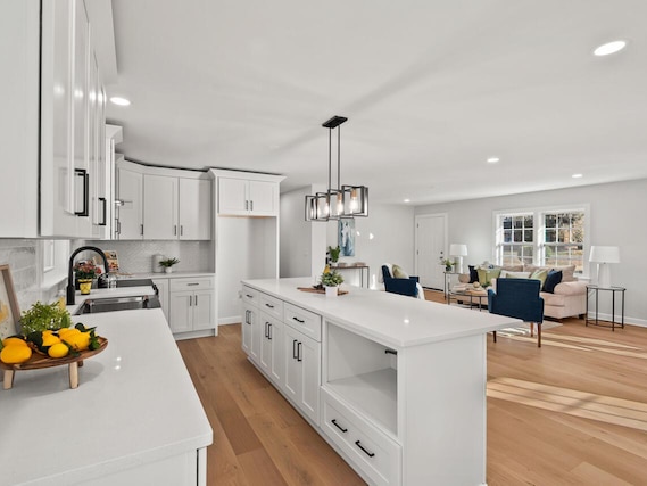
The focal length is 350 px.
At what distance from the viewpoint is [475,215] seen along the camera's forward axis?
28.4 feet

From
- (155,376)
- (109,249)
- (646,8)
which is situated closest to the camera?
(155,376)

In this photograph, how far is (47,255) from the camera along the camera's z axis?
2133 millimetres

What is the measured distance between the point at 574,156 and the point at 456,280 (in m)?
5.24

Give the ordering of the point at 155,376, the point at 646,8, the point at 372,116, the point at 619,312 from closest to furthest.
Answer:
1. the point at 155,376
2. the point at 646,8
3. the point at 372,116
4. the point at 619,312

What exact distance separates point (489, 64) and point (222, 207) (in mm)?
3787

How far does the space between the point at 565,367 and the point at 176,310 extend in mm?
4686

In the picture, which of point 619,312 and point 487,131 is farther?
point 619,312

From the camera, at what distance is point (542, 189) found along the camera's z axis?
7091 millimetres

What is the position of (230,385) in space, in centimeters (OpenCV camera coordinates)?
(-88, 134, 328)

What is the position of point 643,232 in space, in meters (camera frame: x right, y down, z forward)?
(5.19, -0.17, 5.98)

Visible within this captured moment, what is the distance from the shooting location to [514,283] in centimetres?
482

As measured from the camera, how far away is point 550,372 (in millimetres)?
3734

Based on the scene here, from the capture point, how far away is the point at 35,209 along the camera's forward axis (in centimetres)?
69

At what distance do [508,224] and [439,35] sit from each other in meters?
7.18

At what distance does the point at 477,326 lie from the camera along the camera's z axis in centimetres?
197

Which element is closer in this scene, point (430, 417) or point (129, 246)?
point (430, 417)

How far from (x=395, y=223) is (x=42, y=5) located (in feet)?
31.5

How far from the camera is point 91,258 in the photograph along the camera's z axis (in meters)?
4.10

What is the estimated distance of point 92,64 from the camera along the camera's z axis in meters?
1.37

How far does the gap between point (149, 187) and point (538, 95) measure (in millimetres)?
4483

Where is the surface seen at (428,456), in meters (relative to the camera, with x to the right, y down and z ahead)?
(0.52, 1.07, 1.79)

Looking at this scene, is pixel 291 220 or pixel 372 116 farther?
pixel 291 220
